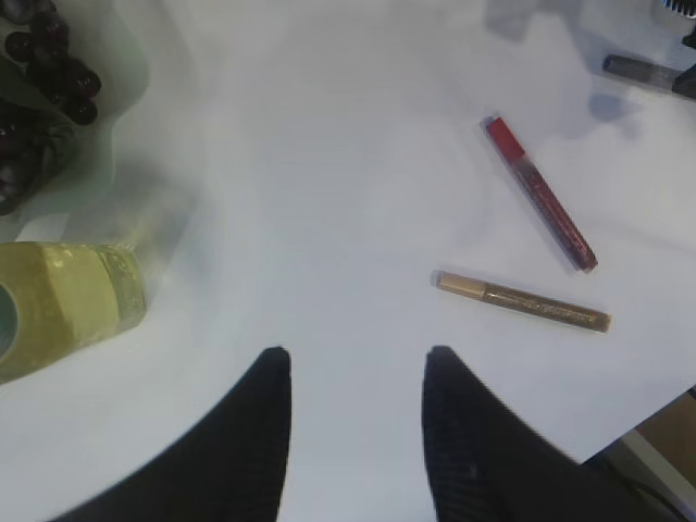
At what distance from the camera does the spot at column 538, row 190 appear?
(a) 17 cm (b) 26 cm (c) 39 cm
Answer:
(c) 39 cm
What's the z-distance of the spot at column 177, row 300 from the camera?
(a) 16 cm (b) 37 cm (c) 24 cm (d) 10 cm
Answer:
(b) 37 cm
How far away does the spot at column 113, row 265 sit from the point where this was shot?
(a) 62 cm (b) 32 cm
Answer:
(b) 32 cm
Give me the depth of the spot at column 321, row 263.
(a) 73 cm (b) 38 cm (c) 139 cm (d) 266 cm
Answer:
(b) 38 cm
